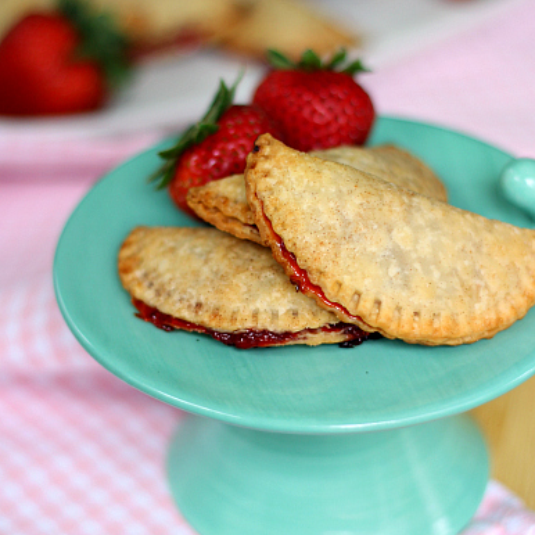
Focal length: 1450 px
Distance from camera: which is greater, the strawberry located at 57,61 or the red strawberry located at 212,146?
The strawberry.
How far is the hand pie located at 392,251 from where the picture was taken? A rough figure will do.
~43 centimetres.
